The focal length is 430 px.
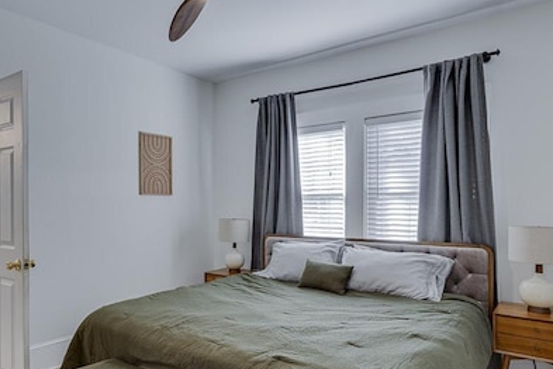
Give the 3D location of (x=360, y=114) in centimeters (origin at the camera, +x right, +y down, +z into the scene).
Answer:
(76, -64, 421)

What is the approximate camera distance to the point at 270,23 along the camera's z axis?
11.9ft

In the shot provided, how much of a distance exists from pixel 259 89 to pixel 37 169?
2514 millimetres

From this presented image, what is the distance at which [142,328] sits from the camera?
2227 millimetres

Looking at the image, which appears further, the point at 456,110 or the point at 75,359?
the point at 456,110

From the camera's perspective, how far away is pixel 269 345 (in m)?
1.99

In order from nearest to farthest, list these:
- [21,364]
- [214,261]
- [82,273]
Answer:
1. [21,364]
2. [82,273]
3. [214,261]

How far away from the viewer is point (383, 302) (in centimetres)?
304

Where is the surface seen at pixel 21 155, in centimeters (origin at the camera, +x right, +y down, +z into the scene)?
(-157, -18, 252)

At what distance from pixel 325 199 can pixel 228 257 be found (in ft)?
3.82

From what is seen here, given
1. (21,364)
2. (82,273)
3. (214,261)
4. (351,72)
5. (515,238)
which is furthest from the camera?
(214,261)

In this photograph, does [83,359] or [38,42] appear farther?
[38,42]

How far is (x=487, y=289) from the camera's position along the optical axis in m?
3.33

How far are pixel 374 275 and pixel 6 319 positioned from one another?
261 cm

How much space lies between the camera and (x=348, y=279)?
340 cm

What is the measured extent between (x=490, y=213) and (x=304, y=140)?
1.83m

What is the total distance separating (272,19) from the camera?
3.55 meters

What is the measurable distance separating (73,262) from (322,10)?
290 cm

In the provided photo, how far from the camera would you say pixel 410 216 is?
154 inches

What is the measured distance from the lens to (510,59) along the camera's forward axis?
3581mm

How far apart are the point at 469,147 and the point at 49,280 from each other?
353 centimetres

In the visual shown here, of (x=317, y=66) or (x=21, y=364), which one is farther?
(x=317, y=66)

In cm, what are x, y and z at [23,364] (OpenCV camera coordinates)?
(-155, 110, 241)
